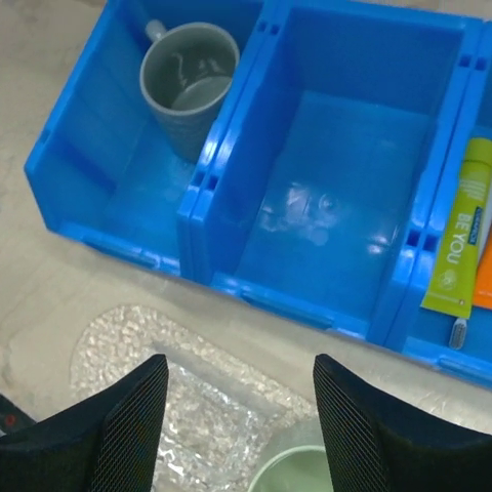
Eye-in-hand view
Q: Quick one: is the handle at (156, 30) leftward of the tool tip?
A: Yes
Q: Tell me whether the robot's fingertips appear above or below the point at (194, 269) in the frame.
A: Below
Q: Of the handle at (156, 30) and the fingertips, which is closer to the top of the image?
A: The handle at (156, 30)
